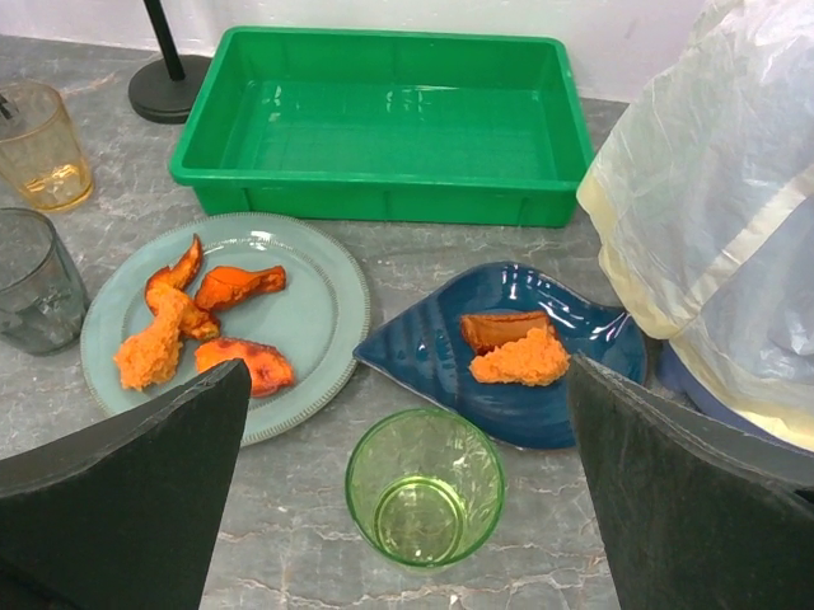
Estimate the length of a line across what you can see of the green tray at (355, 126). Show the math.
Actual size ≈ 36.8 cm
Edge pixels: (189, 119), (586, 133)
Apparent size = √((586 − 189)² + (133 − 119)²) = 397 px
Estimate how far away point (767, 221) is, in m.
0.246
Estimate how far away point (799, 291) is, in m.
0.257
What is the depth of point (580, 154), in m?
0.499
